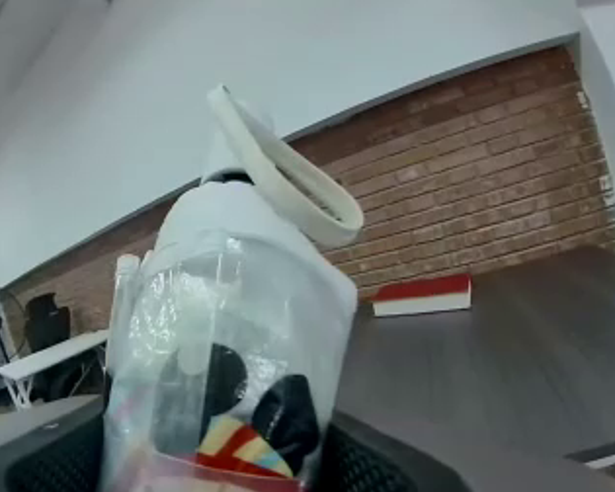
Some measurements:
Distance of the surface at (327, 116) from camera < 210 cm?
Answer:
Yes.
Estimate the distance from the camera to the umbrella at (217, 422).
Answer:
It's roughly 5.2 cm from the lens.
Quick one: how much further out is the surface at (94, 362) than the surface at (237, 194)?
Answer:
Approximately 157.0 cm.
